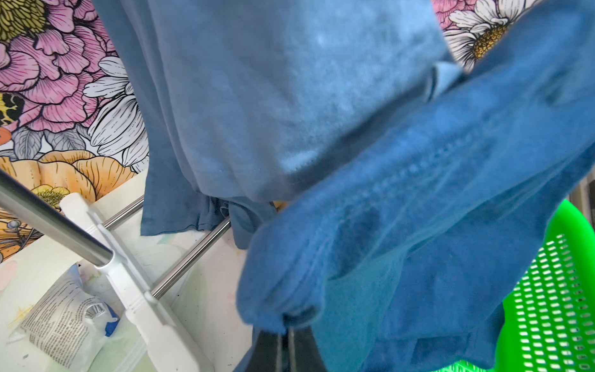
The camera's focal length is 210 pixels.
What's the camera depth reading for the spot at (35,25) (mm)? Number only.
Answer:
276
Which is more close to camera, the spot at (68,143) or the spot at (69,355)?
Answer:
spot at (69,355)
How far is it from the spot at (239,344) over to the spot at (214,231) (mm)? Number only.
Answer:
148
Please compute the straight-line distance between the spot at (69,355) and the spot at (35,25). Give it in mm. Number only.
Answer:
409
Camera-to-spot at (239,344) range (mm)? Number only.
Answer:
270
